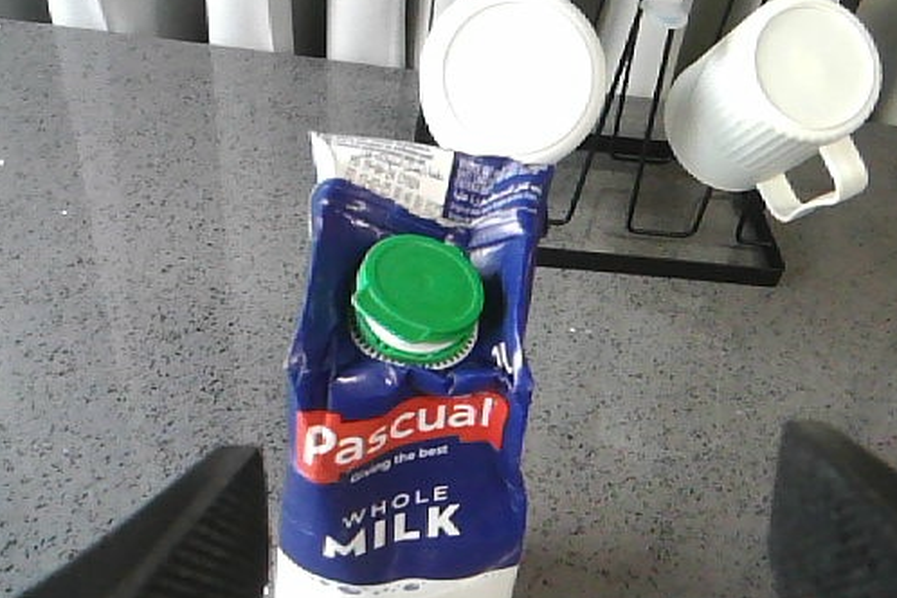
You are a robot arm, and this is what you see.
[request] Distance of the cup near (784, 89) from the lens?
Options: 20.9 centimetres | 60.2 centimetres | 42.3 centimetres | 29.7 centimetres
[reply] 42.3 centimetres
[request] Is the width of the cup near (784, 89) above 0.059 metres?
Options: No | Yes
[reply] Yes
